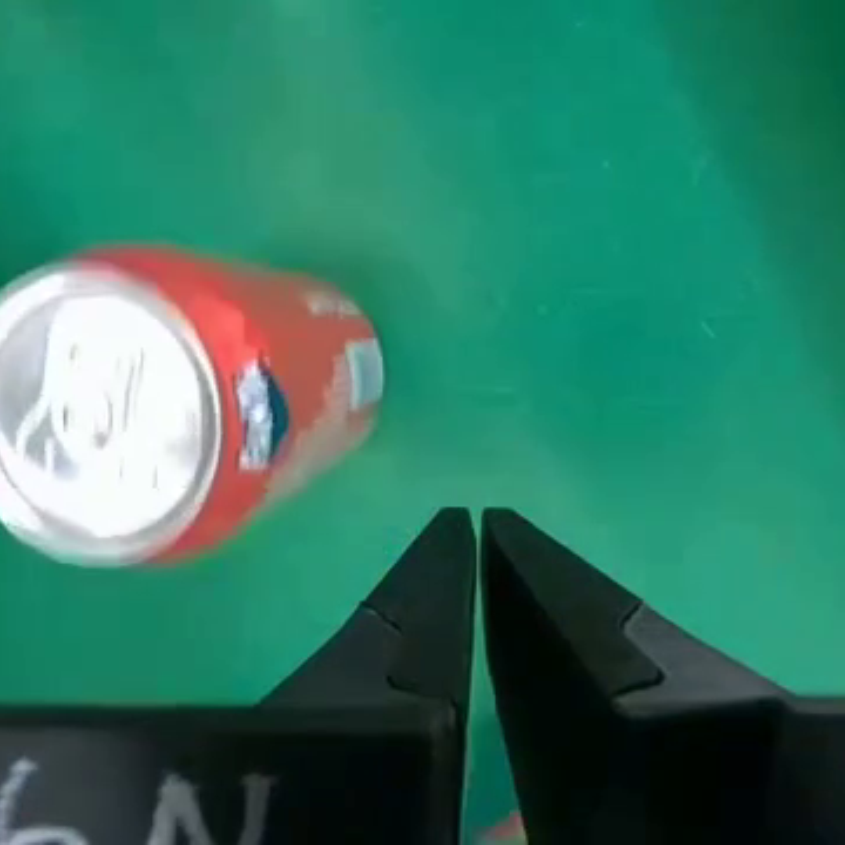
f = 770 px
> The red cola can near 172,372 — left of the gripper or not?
Yes
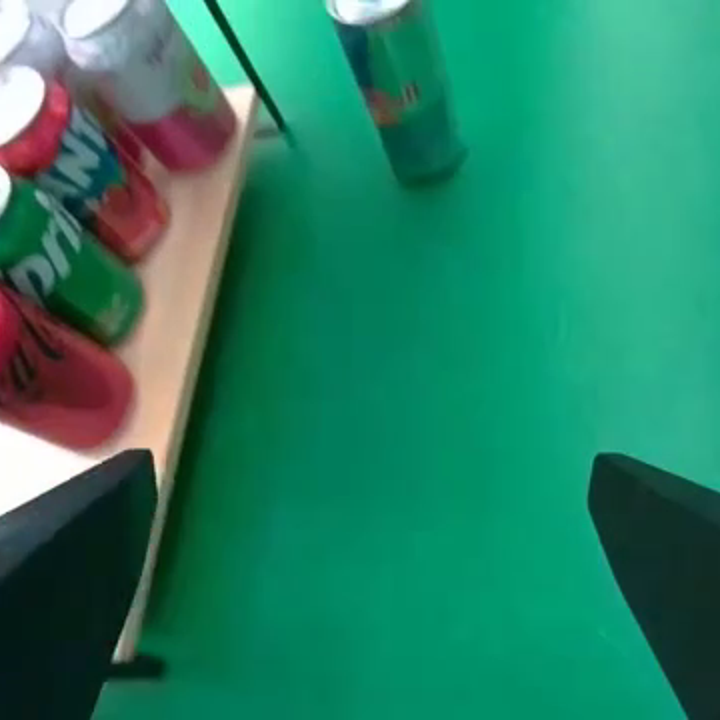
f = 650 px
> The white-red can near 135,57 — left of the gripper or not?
Yes
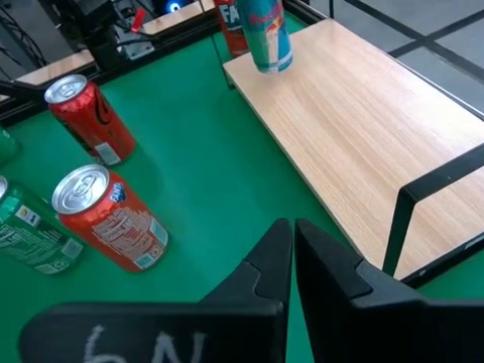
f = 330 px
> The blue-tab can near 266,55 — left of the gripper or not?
Yes
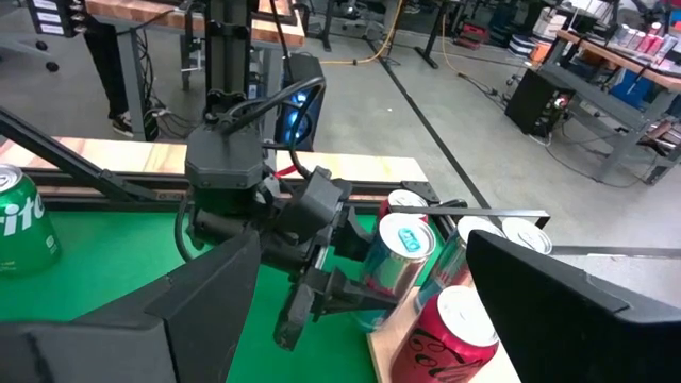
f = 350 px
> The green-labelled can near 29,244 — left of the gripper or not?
Yes
